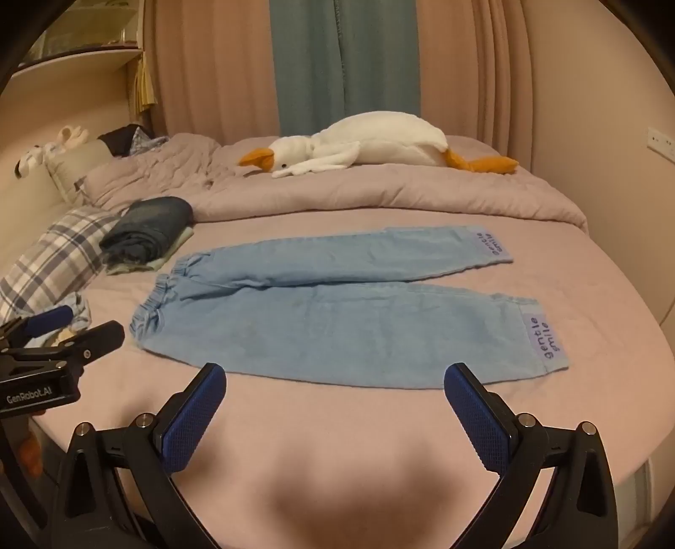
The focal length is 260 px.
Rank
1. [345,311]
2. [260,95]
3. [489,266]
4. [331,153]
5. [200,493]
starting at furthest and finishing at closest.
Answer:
[260,95]
[331,153]
[489,266]
[345,311]
[200,493]

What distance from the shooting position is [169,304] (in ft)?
1.20

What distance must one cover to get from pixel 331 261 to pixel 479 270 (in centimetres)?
26.1

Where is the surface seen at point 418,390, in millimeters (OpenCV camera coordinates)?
(87, 108, 257)

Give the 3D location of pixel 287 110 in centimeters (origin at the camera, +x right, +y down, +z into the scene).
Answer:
(-26.3, -94.4, 111.9)

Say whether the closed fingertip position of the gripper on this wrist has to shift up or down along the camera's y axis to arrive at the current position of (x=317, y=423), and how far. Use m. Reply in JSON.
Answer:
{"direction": "down", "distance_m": 0.097}

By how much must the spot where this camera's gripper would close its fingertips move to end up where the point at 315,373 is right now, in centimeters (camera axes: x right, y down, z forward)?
(-2.6, 5.7, 15.3)

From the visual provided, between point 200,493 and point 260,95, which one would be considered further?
point 260,95

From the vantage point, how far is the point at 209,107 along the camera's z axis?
107.5 centimetres

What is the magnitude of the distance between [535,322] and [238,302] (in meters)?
0.45

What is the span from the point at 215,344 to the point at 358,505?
262 millimetres

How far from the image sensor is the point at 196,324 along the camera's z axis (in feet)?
1.12

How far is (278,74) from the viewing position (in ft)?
3.21

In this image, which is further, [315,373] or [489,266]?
[489,266]

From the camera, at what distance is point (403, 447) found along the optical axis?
0.21 m

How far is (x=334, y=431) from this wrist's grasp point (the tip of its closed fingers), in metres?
0.14

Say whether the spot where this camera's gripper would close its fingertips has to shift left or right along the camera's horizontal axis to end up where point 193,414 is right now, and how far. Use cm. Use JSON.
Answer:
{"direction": "left", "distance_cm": 5.3}

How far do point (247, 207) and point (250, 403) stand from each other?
52.1 centimetres

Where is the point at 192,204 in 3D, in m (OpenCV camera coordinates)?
(-0.409, -0.243, 0.624)

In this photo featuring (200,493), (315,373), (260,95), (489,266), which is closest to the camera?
(200,493)

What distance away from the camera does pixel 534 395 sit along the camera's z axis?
0.22m

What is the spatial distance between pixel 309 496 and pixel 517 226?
67.2 cm

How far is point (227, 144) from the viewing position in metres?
1.23

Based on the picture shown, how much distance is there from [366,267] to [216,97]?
1407 millimetres

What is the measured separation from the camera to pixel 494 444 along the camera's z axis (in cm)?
6.3

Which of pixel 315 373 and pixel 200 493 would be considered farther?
pixel 315 373

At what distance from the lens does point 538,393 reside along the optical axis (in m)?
0.22
